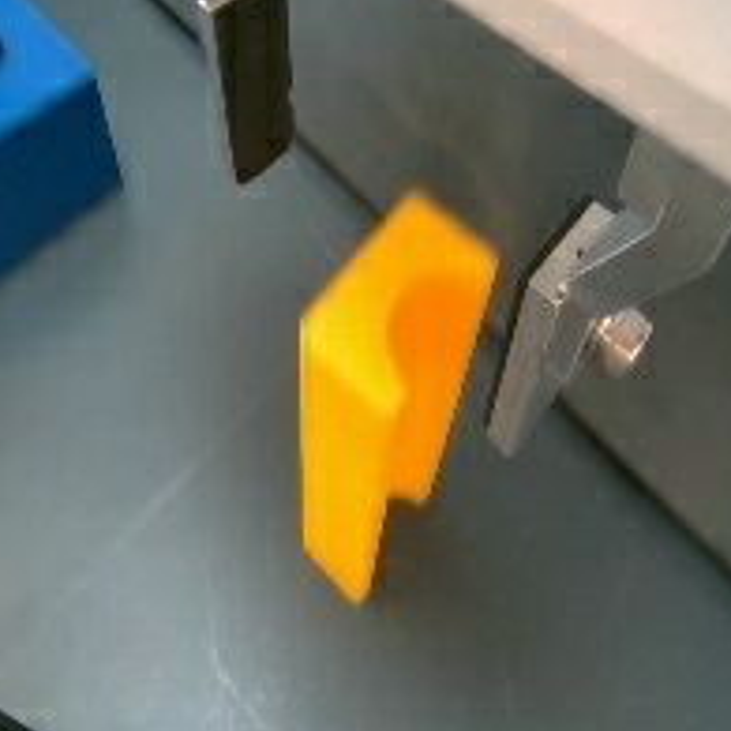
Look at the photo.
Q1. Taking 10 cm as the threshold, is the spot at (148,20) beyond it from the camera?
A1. yes

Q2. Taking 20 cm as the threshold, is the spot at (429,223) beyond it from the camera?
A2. no

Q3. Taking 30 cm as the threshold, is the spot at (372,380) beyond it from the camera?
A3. no

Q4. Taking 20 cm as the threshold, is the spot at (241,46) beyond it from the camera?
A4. no

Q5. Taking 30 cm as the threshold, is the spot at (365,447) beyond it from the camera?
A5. no

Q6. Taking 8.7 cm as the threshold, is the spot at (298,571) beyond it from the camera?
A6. yes

